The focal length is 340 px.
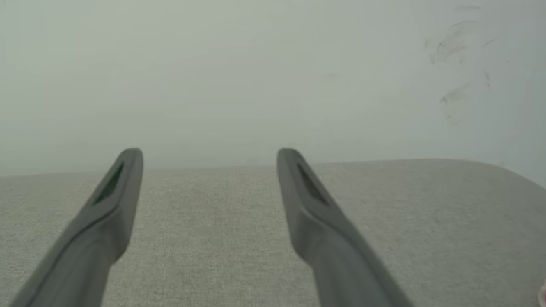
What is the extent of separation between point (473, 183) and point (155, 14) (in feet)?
1.65

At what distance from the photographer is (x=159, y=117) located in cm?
60.9

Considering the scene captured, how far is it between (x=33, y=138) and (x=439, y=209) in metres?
0.68

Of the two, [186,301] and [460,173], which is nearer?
[186,301]

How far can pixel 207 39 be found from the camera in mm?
558

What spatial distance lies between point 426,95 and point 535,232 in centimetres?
33.9

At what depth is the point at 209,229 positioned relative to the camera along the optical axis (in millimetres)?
330

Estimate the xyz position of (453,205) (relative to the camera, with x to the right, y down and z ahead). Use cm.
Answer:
(17.9, 5.2, 38.3)

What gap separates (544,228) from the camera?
358 millimetres

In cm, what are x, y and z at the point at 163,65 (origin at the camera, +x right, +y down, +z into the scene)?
(-19.1, -15.6, 56.8)

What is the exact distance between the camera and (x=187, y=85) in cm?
58.9

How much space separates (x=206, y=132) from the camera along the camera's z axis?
0.63m

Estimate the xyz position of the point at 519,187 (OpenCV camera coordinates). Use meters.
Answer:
(0.273, 0.038, 0.433)

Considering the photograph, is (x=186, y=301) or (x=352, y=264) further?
(x=186, y=301)

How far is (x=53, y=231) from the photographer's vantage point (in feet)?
1.05

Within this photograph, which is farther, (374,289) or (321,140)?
(321,140)

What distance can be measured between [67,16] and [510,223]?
0.66m

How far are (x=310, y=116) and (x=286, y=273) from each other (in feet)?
1.29

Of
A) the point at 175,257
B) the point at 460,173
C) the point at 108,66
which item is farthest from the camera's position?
the point at 108,66

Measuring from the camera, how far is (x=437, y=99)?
647 millimetres

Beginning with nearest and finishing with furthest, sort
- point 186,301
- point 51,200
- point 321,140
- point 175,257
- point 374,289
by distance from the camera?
point 374,289, point 186,301, point 175,257, point 51,200, point 321,140

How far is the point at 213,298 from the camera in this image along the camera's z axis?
0.843ft

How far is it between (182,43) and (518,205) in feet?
1.62
